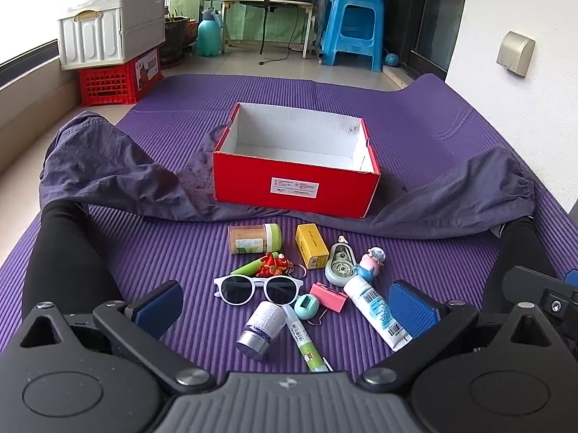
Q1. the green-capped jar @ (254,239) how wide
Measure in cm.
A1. Roughly 4.2 cm.

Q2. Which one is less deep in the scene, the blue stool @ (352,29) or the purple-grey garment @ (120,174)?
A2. That would be the purple-grey garment.

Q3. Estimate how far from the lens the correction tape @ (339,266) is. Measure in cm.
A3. Roughly 48.4 cm.

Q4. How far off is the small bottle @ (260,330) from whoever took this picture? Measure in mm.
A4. It's 358 mm away.

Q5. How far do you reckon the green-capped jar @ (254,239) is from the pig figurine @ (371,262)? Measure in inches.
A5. About 7.1 in, straight-line.

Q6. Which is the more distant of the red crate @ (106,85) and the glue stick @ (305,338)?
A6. That would be the red crate.

